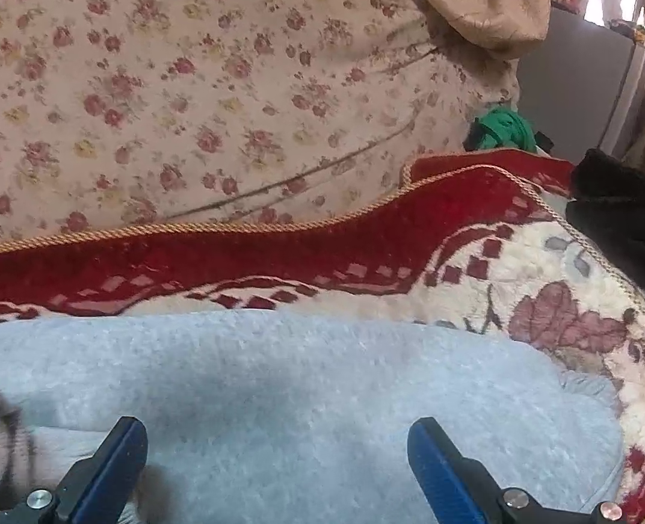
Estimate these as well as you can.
Input: I'm checking: the spot at pixel (85, 104) further than 6 inches from the camera? (yes/no)
Output: yes
Input: In three-dimensional space, how far apart are the spot at pixel (537, 107) and the spot at pixel (337, 488) in inches? Leave out the unit.
Output: 41.5
Input: what is distance of the spot at pixel (477, 73) to the camera
I need it in inches. Leave out the unit.
Output: 23.6
Input: Where along the depth axis is the spot at pixel (150, 514), counting from the camera in inches? Leave out the unit.
Output: 4.2
